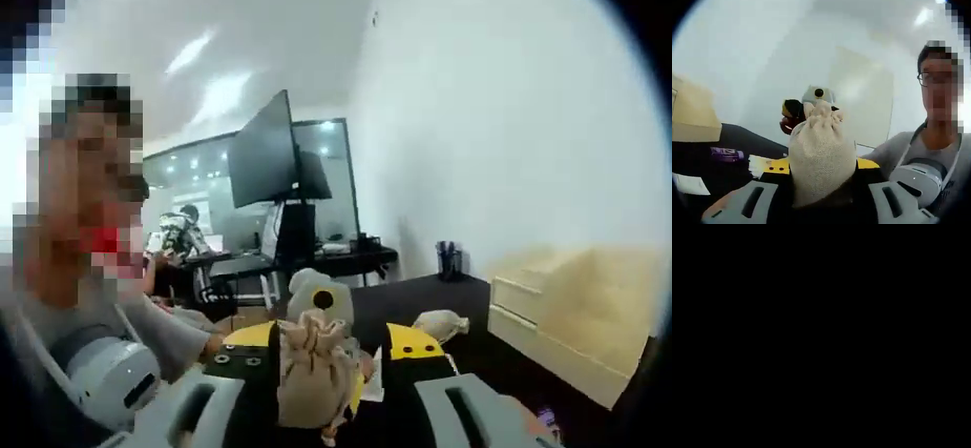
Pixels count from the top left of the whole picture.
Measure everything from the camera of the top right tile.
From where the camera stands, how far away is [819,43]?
2.501ft

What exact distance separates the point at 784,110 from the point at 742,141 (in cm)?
36.7

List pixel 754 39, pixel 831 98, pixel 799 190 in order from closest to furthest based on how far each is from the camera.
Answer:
pixel 799 190 < pixel 831 98 < pixel 754 39

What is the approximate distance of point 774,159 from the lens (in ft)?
1.09

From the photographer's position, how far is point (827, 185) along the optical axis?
0.07m

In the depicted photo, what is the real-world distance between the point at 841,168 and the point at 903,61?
1434mm

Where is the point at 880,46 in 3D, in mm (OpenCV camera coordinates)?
(652, -716, 847)

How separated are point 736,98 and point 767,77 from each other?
0.28m

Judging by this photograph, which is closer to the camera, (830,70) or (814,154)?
(814,154)

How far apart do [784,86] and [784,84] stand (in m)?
0.01

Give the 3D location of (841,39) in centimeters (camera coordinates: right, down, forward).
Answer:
(18.7, -68.8, 79.9)

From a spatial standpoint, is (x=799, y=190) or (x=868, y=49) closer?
(x=799, y=190)

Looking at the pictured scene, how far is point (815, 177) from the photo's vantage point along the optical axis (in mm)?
73

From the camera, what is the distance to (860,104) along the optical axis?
2.327 feet

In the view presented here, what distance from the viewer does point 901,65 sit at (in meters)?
0.85

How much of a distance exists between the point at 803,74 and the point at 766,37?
43.3cm

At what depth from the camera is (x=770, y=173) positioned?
0.230 ft

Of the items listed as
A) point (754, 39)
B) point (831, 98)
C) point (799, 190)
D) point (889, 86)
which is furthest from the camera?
point (889, 86)

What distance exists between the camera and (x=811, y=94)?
246mm

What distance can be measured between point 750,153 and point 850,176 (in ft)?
1.18

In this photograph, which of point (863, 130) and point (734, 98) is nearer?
point (734, 98)

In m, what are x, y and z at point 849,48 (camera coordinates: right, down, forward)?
(0.252, -0.569, 0.787)

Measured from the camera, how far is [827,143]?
81mm
